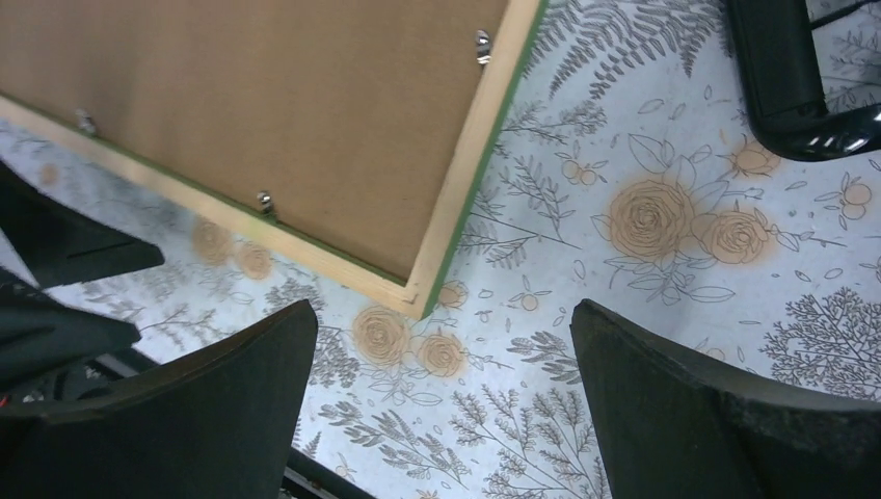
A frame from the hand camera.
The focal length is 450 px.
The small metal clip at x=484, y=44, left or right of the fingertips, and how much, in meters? 0.022 m right, roughly.
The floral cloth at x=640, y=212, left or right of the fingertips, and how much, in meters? 0.103 m right, roughly.
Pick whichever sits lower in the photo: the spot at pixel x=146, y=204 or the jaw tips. In the photo, the jaw tips appear lower than the spot at pixel x=146, y=204.
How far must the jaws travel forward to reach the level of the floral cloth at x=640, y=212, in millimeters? Approximately 85 mm.
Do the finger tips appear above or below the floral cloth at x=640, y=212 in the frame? In the frame, the finger tips are below the floral cloth at x=640, y=212.
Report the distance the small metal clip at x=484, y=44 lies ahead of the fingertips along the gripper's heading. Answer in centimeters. Approx. 15.7 cm.
